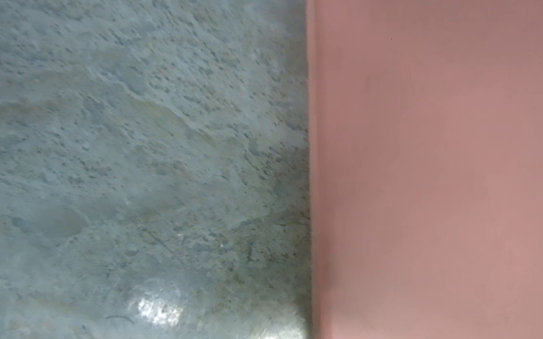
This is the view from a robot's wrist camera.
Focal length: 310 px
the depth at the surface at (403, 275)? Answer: Looks like 11.8cm.
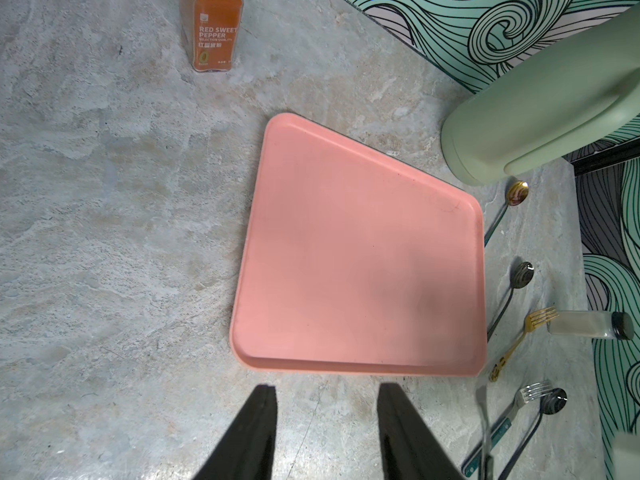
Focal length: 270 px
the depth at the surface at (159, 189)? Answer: Looks like 25.6cm.
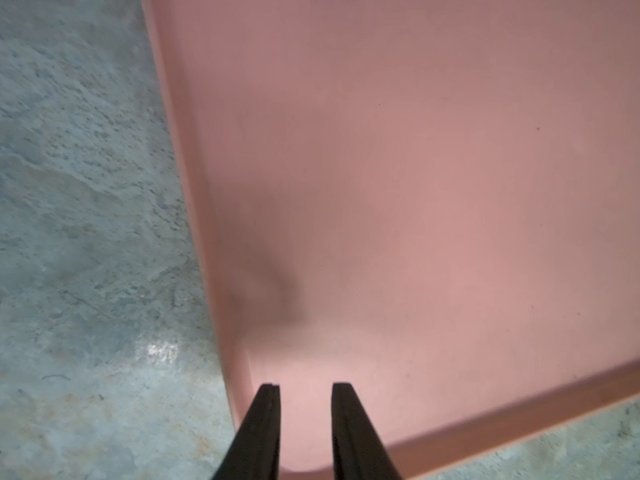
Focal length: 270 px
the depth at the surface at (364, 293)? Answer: Looks like 12.5cm.
